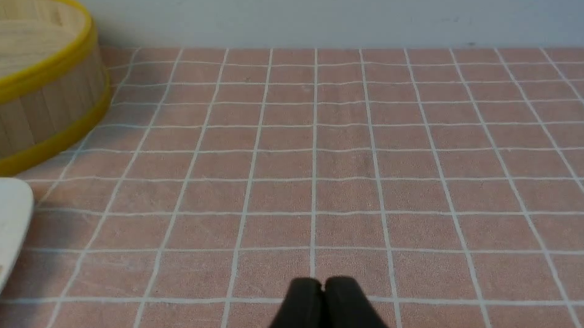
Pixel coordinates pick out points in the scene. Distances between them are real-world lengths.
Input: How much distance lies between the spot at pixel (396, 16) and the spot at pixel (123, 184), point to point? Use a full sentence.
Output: The direct distance between the spot at pixel (396, 16) and the spot at pixel (123, 184) works out to 0.341 meters.
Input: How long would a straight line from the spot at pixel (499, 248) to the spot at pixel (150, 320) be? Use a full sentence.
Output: The spot at pixel (150, 320) lies at a distance from the spot at pixel (499, 248) of about 0.214 meters.
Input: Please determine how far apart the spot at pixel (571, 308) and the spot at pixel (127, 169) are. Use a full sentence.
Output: The segment joining the spot at pixel (571, 308) and the spot at pixel (127, 169) has a length of 0.317 meters.
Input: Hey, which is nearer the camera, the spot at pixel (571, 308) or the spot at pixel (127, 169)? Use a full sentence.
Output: Of the two, the spot at pixel (571, 308) and the spot at pixel (127, 169), the one nearest the camera is the spot at pixel (571, 308).
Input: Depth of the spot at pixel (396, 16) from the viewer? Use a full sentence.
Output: The spot at pixel (396, 16) is at a depth of 0.593 meters.
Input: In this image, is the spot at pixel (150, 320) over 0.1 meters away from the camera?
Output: Yes.
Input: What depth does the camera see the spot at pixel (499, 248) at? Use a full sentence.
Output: In camera coordinates, the spot at pixel (499, 248) has a depth of 0.346 meters.
